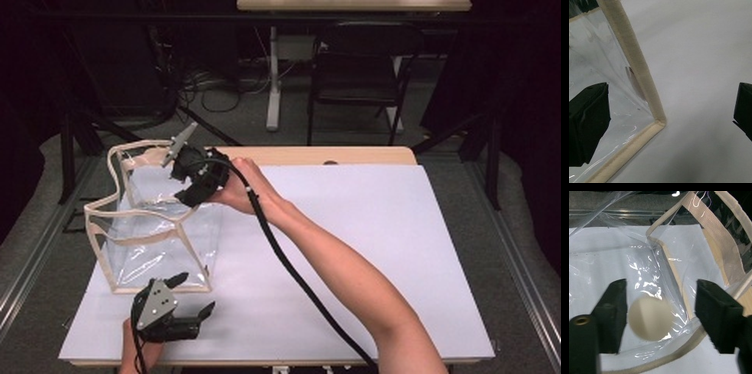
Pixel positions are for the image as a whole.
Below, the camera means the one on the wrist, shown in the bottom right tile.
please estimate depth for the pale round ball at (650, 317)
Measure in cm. approx. 31 centimeters
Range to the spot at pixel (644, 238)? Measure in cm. approx. 37 centimeters
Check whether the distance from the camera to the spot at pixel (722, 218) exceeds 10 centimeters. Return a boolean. true
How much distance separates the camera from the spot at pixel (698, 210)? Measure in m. approx. 0.28 meters
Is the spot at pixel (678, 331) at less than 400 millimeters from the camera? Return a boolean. true
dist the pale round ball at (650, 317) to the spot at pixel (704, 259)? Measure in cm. approx. 20 centimeters
